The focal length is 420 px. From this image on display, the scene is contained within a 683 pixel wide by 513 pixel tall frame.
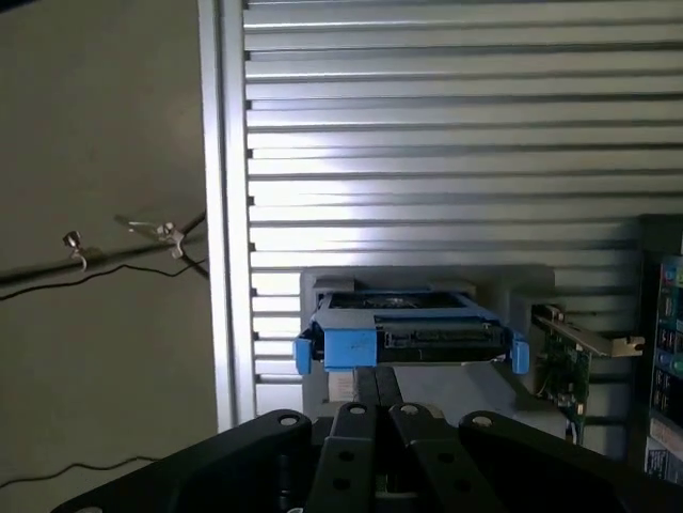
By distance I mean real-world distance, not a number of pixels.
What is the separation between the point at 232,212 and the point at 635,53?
0.359 meters

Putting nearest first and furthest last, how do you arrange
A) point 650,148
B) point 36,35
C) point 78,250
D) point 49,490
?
point 650,148
point 78,250
point 36,35
point 49,490

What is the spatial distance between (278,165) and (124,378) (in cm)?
124.4

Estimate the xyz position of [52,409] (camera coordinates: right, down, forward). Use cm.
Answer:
(-94.6, 48.8, 136.2)

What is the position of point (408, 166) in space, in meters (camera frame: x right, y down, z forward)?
(0.057, -0.080, 0.356)

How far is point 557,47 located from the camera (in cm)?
34.0

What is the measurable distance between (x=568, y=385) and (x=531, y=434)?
236 mm

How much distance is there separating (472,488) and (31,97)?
1636 mm

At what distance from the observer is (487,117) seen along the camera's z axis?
0.349m

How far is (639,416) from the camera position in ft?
1.180

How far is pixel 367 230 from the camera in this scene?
1.192 ft

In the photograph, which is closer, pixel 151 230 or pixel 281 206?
pixel 281 206

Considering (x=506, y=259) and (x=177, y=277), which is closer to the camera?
(x=506, y=259)

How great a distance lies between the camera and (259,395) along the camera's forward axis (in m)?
0.385

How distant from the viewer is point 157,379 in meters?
1.316

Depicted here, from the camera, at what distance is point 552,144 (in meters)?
0.350

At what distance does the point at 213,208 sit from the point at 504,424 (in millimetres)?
318

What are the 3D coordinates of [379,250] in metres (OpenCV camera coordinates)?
(0.033, -0.009, 0.365)

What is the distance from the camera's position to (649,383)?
1.160ft

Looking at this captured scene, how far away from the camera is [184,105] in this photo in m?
1.234

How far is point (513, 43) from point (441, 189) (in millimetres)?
132

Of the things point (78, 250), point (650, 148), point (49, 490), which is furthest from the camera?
point (49, 490)

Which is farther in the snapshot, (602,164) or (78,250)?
(78,250)
